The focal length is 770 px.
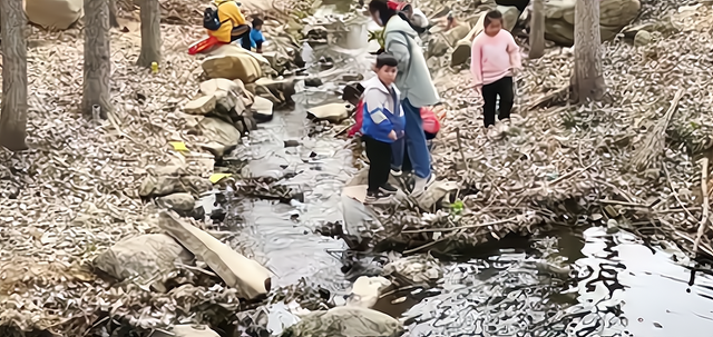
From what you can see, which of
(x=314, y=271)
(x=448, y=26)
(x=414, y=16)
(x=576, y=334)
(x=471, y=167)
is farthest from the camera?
(x=448, y=26)

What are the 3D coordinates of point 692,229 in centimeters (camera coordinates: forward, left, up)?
(425, -184, -34)

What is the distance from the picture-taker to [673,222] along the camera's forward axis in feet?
14.2

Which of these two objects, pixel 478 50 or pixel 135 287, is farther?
pixel 478 50

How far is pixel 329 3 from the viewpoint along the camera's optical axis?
11188 millimetres

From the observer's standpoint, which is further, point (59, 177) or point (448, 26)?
point (448, 26)

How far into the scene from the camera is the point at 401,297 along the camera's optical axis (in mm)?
3895

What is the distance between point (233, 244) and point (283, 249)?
0.29 m

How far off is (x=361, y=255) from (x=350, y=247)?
0.38ft

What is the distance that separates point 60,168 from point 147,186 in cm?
56

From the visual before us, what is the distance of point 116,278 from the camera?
3914 millimetres

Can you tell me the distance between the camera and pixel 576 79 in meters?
5.82

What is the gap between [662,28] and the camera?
261 inches

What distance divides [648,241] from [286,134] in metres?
3.19

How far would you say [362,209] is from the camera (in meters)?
4.48

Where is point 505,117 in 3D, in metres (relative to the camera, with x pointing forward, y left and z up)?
(5.69, -1.09, 0.38)

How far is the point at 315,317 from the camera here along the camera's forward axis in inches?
140

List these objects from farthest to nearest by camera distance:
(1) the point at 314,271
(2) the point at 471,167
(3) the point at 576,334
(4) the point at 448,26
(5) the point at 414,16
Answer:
(4) the point at 448,26 > (5) the point at 414,16 > (2) the point at 471,167 > (1) the point at 314,271 > (3) the point at 576,334

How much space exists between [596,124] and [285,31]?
4.72m

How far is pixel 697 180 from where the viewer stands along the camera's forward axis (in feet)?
15.1

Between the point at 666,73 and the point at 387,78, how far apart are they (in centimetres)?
269

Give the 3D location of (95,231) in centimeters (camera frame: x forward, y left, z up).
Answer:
(428, 144, -35)

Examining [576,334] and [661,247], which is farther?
[661,247]
